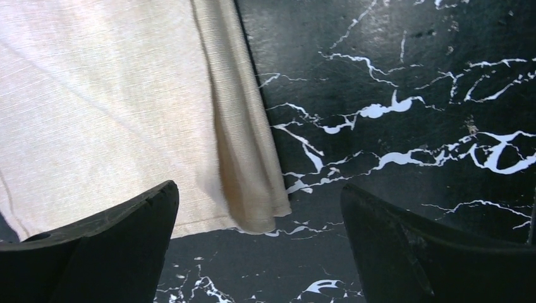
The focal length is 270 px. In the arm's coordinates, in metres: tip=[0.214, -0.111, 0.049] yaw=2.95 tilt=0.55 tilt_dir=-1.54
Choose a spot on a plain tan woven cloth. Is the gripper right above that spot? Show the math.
Plain tan woven cloth: at (133, 110)
Going straight down, the gripper lands at: (265, 166)
Gap right in the image ≈ -0.089 m
Gap up in the image ≈ 0.034 m
Image right, in the arm's axes = (cos(yaw), sin(yaw)) = (cos(2.95), sin(2.95)) = (-0.982, 0.190)
Image up, in the arm's axes = (-sin(yaw), cos(yaw)) = (-0.190, -0.982)
Move = gap right · image right + gap up · image up = -0.089 · (-0.982, 0.190) + 0.034 · (-0.190, -0.982) = (0.081, -0.050) m
Target = tip + move = (0.214, -0.111) + (0.081, -0.050) = (0.295, -0.161) m
Length of the move = √(0.081² + (-0.050)²) = 0.095 m
Lined up (within 0.02 m)? 0.095 ≥ 0.02, so no
